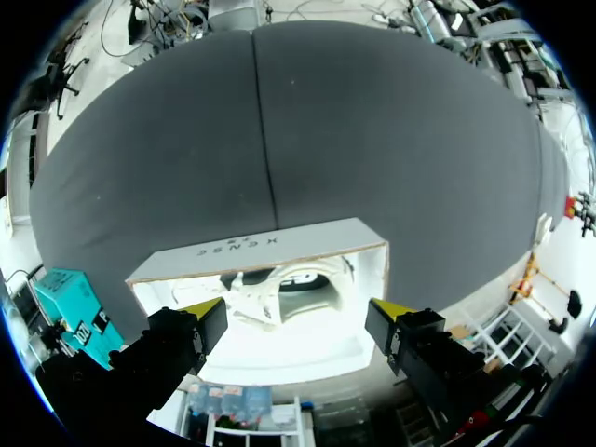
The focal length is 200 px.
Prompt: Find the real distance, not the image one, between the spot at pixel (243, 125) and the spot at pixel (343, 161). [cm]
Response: 15.7

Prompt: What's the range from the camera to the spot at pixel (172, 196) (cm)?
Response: 27.1

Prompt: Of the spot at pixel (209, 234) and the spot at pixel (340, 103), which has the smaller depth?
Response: spot at pixel (340, 103)

